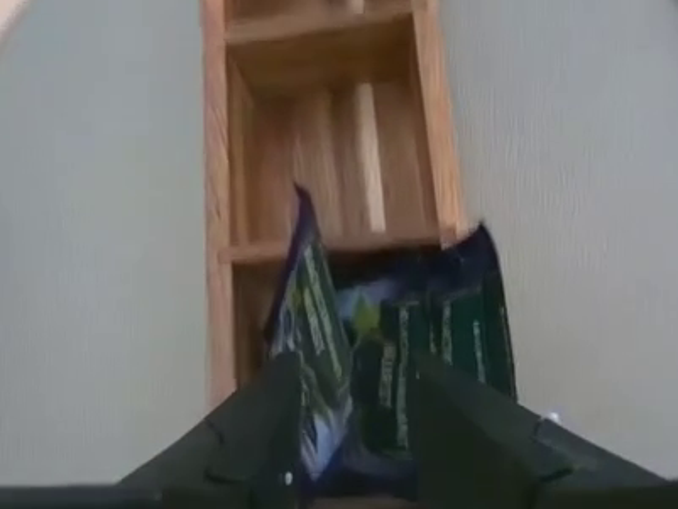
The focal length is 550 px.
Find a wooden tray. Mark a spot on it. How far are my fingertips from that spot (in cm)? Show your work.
Where the fingertips would meet: at (359, 373), depth ≈ 10.9 cm
Wooden tray: at (323, 71), depth ≈ 20.1 cm
Forward = object depth − fingertip depth = 20.1 − 10.9 = 9.2 cm
Right of the fingertips ≈ -0.4 cm
Down from the fingertips ≈ -9.5 cm
Distance = √(forward² + right² + down²) = √(9.2² + (-0.4)² + (-9.5)²) = 13.2 cm
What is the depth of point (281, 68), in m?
0.198
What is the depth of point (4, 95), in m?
0.252
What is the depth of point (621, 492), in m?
0.047
